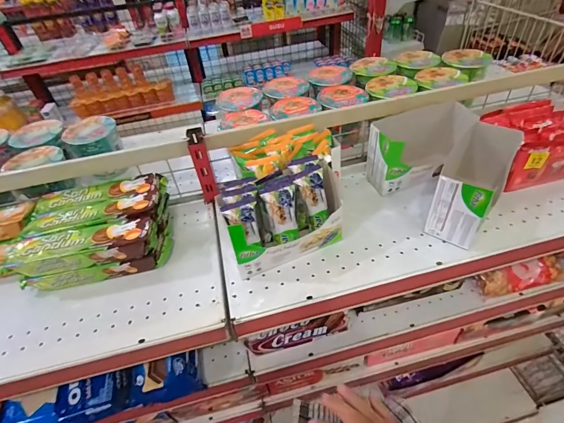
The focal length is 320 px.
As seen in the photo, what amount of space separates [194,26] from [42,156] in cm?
122.8

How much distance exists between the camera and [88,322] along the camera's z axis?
1.580ft

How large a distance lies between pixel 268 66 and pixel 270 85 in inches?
43.59

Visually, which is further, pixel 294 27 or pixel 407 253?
pixel 294 27

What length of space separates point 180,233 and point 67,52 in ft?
5.021

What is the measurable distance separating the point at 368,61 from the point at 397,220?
449mm

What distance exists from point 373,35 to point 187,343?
1.608 meters

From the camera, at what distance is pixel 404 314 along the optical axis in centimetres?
65.5

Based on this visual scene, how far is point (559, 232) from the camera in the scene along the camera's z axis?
52.1cm

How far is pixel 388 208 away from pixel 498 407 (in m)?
1.032

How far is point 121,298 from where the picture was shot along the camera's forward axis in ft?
1.658

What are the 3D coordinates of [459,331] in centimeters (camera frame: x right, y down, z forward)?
(41.8, 28.4, 76.2)

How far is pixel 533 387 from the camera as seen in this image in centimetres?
118.9

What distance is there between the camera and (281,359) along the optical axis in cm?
61.7

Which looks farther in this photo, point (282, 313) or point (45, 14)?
point (45, 14)

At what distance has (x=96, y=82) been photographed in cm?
166.2

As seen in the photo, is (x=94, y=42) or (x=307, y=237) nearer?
(x=307, y=237)

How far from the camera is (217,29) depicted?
1615mm

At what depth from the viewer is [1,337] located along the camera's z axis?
477mm

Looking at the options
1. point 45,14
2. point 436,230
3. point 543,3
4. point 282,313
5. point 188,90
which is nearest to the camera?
point 282,313

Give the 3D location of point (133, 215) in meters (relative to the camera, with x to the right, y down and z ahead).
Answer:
(-0.245, 0.006, 0.532)

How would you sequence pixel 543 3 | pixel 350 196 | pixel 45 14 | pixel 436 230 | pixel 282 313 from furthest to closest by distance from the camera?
pixel 45 14 → pixel 543 3 → pixel 350 196 → pixel 436 230 → pixel 282 313

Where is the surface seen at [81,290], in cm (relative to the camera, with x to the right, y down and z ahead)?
(-32.4, 12.7, 52.3)
